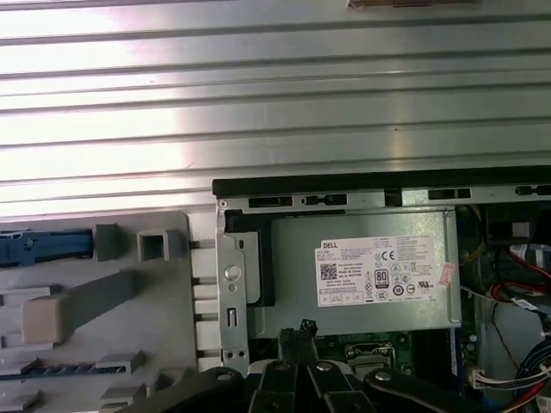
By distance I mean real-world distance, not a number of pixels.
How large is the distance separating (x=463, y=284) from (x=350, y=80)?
0.254m

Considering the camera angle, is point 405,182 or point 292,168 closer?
point 405,182

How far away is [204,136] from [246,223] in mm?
200

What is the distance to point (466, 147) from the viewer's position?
378mm

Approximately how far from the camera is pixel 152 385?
0.331 meters

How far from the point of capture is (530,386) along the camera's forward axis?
1.018 ft

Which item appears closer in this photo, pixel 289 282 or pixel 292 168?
pixel 289 282

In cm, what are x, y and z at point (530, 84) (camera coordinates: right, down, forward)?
(28.9, -14.3, 38.0)

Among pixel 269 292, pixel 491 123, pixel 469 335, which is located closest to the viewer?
pixel 269 292

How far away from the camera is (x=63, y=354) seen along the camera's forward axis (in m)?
0.360

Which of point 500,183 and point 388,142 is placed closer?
point 500,183

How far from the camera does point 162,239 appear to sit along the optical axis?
352 mm

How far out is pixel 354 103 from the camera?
0.378m

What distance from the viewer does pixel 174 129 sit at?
0.376 m

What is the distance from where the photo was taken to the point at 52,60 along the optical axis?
0.376m

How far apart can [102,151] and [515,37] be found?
0.480 metres

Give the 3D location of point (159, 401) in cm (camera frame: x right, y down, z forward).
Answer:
(-3.1, 5.1, 9.1)

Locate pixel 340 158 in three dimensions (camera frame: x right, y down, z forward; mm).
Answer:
(73, -58, 377)

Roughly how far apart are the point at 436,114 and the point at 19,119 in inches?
18.29

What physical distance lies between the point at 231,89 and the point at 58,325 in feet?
0.909

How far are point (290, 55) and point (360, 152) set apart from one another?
0.133 meters

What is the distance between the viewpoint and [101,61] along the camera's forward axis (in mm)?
376

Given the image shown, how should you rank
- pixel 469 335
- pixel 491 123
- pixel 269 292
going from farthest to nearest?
pixel 491 123 > pixel 469 335 > pixel 269 292
